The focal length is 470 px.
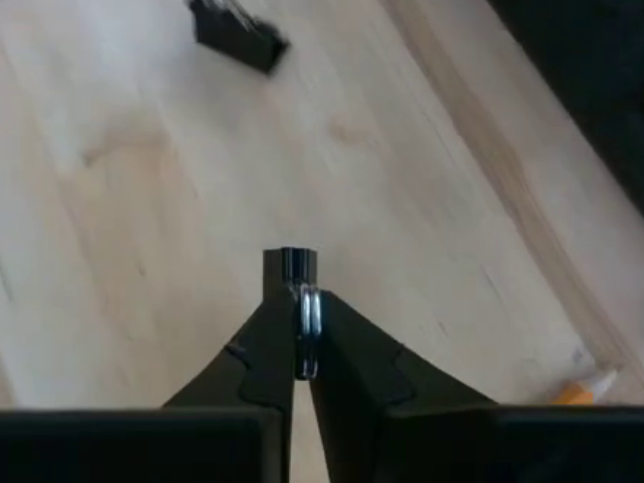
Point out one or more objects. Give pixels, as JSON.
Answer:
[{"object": "small black binder clip", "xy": [289, 264]}]

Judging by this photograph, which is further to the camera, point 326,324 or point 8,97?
point 8,97

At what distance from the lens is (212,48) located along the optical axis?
16.7cm

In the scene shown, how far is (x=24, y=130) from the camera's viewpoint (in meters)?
0.166

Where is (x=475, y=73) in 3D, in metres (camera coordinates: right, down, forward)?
(0.051, -0.057, 0.166)

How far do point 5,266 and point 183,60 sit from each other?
0.100 m

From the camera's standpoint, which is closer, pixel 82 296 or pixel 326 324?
pixel 326 324

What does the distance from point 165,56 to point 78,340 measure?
0.108 meters

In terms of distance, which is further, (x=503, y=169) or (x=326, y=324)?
(x=503, y=169)

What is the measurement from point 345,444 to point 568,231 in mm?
116

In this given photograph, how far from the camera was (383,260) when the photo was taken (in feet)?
0.523

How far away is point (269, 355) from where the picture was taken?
7.3 cm

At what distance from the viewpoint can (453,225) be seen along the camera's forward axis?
160 millimetres

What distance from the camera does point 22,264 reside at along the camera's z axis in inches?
6.33

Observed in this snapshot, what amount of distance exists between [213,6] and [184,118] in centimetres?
3.9

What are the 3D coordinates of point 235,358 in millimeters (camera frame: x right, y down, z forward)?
(-13, 18, 71)

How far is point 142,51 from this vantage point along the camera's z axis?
6.63 inches

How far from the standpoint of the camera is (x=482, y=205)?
16.1 centimetres
